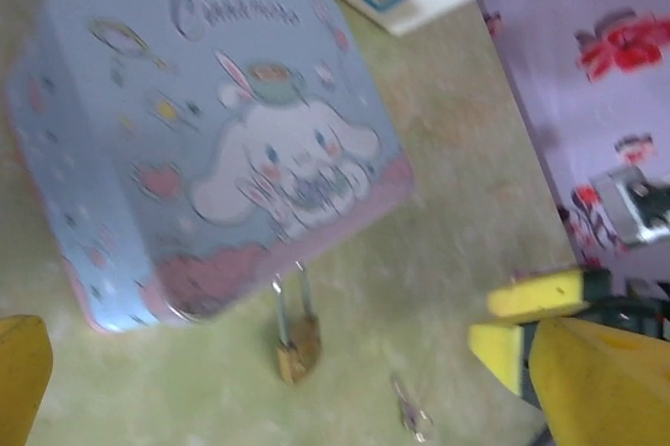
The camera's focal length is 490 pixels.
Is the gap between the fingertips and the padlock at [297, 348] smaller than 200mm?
Yep
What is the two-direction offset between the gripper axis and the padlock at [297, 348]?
4mm to the right, 134mm down
